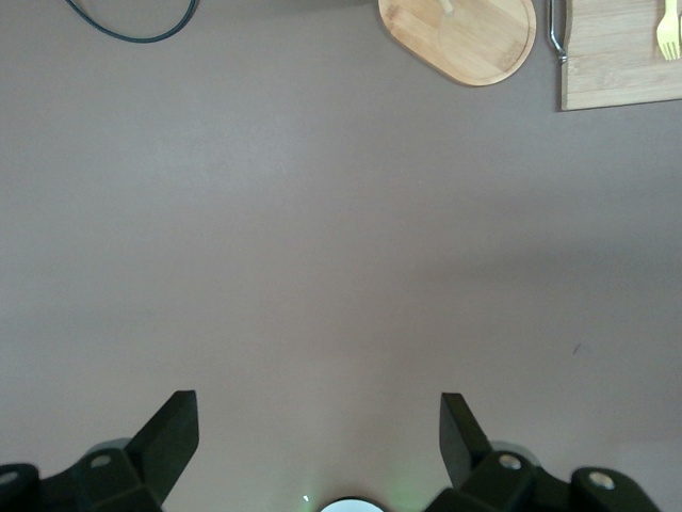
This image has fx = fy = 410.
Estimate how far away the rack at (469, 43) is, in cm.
54.6
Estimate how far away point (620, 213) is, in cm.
59.6
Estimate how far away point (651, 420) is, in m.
0.662
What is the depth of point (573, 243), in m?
0.608
